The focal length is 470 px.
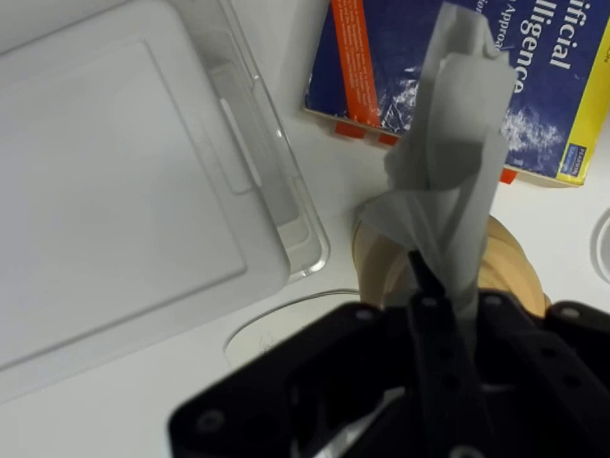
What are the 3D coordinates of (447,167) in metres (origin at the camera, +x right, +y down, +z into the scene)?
(0.044, -0.019, 0.142)

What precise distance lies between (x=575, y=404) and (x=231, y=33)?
29.3cm

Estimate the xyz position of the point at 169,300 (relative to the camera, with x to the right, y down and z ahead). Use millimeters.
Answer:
(-91, 48, 324)

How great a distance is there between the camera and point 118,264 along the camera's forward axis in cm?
32.2

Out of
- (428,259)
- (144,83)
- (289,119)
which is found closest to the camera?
(428,259)

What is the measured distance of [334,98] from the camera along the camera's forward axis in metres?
0.371

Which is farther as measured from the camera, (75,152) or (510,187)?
(510,187)

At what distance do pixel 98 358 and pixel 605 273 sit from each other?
0.440 meters

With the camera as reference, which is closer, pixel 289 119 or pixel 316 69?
pixel 316 69

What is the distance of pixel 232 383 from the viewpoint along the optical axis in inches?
3.79

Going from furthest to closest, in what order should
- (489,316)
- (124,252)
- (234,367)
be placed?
(234,367)
(124,252)
(489,316)

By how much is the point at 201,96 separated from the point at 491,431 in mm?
270

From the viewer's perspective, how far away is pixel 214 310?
1.061 ft

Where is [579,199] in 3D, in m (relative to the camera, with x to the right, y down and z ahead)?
(0.256, -0.028, 0.415)

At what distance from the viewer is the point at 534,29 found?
35.3 cm

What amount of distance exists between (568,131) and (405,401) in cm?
35.3

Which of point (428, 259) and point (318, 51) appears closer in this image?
point (428, 259)

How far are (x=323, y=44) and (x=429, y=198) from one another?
10.43 inches

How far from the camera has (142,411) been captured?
1.568 ft

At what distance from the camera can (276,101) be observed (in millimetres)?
412

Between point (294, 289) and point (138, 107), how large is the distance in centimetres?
21.6

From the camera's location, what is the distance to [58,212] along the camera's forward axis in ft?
1.043

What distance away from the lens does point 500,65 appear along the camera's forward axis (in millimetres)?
138
